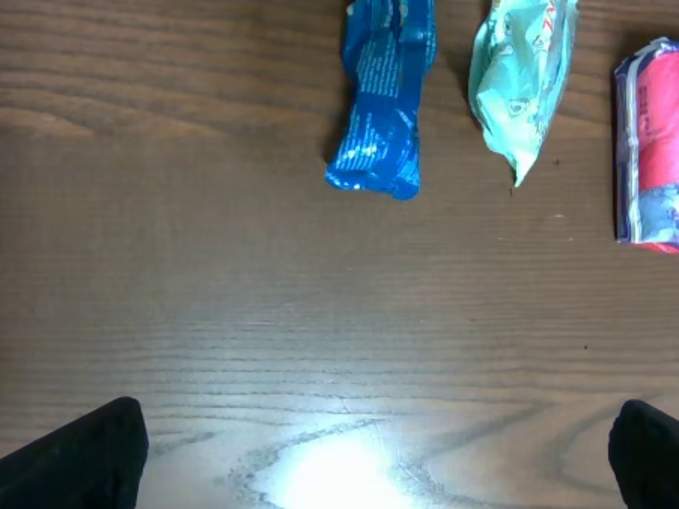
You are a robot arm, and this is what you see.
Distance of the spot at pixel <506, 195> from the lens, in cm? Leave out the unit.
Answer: 31.3
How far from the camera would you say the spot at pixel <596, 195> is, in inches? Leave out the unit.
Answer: 12.5
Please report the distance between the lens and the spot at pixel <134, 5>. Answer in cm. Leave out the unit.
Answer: 28.9
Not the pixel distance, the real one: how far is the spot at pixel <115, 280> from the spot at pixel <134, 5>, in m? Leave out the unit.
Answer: 0.160
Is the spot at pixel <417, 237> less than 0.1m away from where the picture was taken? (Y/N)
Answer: N
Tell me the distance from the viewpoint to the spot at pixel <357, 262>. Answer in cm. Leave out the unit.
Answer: 30.7
